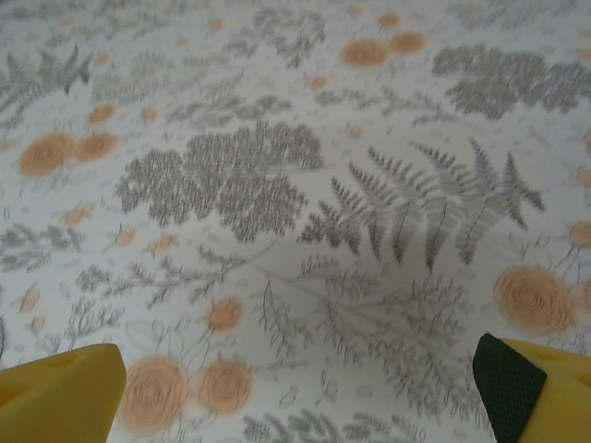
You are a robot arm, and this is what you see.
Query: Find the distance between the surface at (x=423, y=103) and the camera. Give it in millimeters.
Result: 285 mm
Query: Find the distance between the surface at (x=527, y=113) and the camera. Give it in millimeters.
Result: 271 mm
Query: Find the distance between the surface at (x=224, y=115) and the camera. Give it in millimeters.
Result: 297 mm
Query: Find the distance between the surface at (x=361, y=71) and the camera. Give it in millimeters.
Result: 310 mm
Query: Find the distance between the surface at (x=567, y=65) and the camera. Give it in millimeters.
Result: 292 mm
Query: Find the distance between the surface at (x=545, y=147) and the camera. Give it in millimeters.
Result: 254 mm
